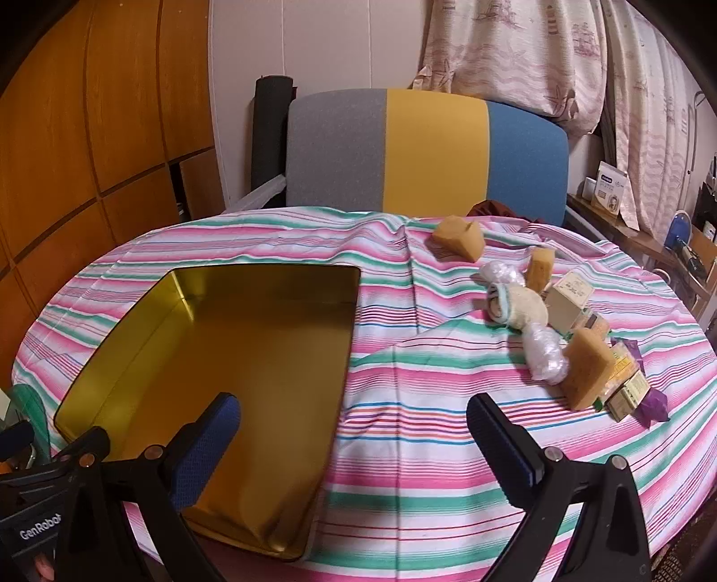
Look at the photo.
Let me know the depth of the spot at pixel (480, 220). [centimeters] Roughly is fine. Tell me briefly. Depth: 50 cm.
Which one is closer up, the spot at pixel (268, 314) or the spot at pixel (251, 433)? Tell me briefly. the spot at pixel (251, 433)
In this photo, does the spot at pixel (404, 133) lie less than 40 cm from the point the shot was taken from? no
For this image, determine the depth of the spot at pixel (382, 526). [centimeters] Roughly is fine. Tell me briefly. Maybe 14 cm.
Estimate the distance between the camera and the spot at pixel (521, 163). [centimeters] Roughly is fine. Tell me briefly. The depth is 77 cm.
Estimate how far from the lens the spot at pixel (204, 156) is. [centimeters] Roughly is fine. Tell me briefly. Looks like 105 cm.
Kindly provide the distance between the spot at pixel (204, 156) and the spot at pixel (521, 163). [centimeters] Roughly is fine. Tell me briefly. Approximately 139 cm.
